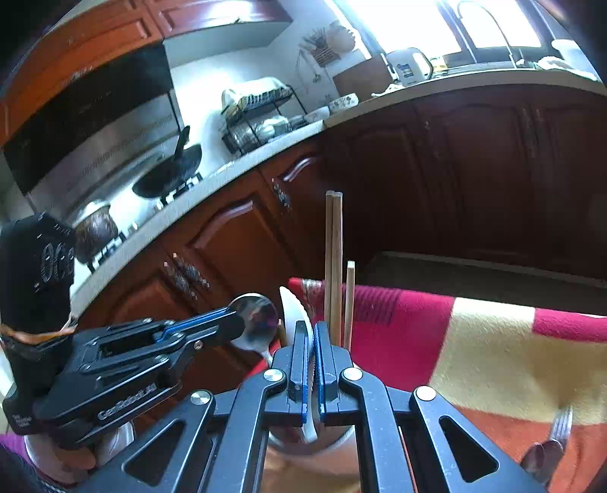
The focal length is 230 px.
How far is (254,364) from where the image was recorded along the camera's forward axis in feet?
2.662

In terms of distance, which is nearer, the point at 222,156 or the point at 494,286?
the point at 494,286

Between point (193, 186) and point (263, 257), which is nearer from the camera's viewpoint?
point (193, 186)

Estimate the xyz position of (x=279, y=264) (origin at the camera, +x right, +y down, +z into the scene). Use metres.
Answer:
(-0.091, -0.015, 0.834)

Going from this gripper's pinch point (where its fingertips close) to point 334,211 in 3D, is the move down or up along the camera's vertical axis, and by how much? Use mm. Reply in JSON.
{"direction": "up", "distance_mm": 71}

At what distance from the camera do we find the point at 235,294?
736mm

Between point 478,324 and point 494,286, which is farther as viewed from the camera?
point 494,286

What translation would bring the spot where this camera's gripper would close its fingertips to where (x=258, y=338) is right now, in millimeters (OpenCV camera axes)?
(-35, 14, 34)

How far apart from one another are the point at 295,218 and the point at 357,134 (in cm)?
42.7

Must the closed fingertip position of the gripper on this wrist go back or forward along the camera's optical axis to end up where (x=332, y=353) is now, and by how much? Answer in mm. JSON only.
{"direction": "back", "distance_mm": 36}

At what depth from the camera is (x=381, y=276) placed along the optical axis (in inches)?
43.43

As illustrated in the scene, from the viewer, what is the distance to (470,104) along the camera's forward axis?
434 mm

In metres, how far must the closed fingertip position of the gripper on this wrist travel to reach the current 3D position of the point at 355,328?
0.174

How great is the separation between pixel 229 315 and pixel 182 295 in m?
0.570

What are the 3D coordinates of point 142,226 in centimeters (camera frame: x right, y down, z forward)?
(-46.7, -12.3, 54.5)

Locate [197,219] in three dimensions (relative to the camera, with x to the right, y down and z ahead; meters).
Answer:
(-0.316, -0.146, 0.623)

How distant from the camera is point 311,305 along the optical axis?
367 millimetres

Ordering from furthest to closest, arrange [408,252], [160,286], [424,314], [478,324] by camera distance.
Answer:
[408,252]
[160,286]
[424,314]
[478,324]

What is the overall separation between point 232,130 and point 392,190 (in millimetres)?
908

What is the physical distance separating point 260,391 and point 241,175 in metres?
0.731

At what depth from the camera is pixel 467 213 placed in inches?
28.16

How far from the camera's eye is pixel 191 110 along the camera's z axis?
3.139ft

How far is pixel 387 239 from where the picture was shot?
1.109 metres

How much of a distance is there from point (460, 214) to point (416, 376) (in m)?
0.783

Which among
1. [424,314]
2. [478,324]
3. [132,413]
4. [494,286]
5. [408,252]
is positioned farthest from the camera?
[408,252]

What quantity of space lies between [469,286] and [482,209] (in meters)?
0.320

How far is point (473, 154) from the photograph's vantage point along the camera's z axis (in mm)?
550
